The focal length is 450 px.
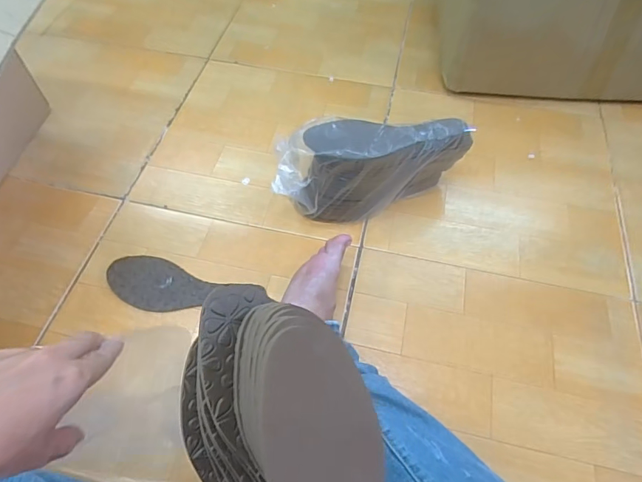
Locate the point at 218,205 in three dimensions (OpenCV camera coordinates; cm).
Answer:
(-17.2, -6.0, 73.9)

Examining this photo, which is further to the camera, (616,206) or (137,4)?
(137,4)

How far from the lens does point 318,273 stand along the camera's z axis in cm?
58.7

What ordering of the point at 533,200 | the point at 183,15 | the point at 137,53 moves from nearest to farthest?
1. the point at 533,200
2. the point at 137,53
3. the point at 183,15

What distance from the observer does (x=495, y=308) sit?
646 mm

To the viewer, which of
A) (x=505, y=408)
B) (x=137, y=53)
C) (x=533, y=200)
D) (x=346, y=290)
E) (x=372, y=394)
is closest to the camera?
(x=372, y=394)

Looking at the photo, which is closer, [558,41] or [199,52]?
[558,41]

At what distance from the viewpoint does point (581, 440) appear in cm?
55.7

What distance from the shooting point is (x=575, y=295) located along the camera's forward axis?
26.09 inches

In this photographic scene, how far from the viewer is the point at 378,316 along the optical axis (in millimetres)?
632

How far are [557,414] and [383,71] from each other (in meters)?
0.718

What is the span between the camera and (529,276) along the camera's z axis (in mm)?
684

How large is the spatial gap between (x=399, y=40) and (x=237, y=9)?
39.6cm

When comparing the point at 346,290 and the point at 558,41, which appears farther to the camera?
the point at 558,41

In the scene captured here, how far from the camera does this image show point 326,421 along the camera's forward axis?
258 mm

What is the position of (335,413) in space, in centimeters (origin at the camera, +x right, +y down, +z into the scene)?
(0.9, 10.2, 26.4)

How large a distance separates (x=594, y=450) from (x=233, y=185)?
633mm

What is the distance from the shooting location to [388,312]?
636 millimetres

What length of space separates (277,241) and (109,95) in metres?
0.489

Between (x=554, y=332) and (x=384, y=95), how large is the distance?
54.6 cm

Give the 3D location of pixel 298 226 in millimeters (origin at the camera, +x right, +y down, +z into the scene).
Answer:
(-38, -23, 717)

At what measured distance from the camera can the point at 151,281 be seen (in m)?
0.648

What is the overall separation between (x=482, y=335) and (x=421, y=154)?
0.273 m
